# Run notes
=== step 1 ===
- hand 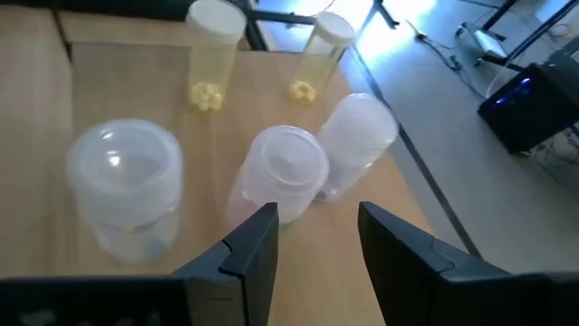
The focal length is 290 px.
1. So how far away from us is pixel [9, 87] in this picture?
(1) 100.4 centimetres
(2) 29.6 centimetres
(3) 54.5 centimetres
2
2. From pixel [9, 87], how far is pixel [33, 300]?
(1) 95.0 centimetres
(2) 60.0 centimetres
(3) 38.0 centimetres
3
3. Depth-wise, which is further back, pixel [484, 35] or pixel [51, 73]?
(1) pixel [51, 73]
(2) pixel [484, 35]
2
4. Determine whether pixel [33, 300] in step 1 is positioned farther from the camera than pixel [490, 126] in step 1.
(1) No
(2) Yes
1
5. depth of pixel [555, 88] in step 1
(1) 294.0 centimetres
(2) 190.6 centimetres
2
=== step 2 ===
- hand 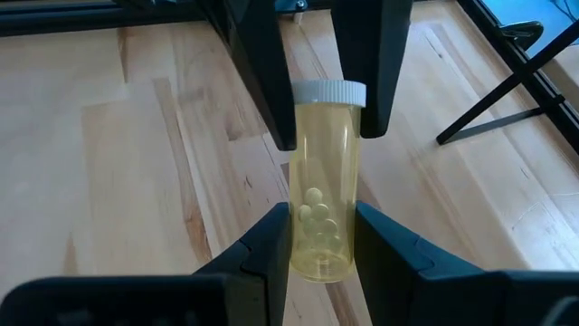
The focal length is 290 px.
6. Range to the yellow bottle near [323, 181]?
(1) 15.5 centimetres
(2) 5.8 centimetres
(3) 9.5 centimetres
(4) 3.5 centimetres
3
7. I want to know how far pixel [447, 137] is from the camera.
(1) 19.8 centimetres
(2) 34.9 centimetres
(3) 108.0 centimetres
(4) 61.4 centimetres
2
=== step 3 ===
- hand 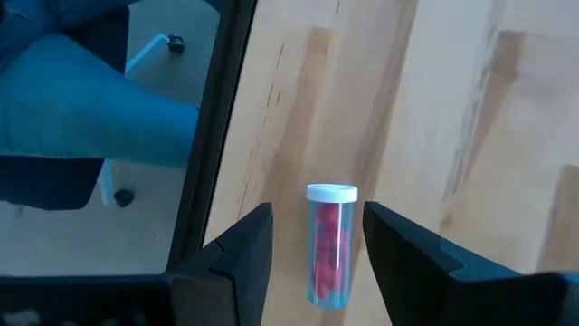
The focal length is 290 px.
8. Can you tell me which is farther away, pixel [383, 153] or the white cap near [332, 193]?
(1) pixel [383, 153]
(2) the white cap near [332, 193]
1
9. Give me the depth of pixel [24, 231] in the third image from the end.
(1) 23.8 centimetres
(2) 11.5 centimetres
1
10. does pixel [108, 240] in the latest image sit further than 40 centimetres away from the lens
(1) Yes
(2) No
1
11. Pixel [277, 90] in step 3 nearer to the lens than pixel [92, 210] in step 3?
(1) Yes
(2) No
1
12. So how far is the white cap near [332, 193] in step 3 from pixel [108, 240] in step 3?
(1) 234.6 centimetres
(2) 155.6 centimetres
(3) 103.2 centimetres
3
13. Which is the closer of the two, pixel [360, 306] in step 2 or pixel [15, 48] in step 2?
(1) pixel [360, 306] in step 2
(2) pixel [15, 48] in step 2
1
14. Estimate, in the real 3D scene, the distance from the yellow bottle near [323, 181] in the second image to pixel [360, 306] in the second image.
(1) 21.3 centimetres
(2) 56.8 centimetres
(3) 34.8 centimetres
1
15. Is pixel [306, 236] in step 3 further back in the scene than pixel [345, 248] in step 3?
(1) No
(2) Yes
2
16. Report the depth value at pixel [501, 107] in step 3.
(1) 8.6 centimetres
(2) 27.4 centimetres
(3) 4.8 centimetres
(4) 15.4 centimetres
4
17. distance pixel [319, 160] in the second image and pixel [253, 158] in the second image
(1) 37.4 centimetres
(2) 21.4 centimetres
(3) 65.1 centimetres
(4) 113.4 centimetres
2
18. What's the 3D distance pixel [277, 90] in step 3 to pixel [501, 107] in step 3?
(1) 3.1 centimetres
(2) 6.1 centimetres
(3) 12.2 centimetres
3
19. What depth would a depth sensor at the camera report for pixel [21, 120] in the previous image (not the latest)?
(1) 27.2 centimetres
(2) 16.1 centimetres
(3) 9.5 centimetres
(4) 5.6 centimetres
1
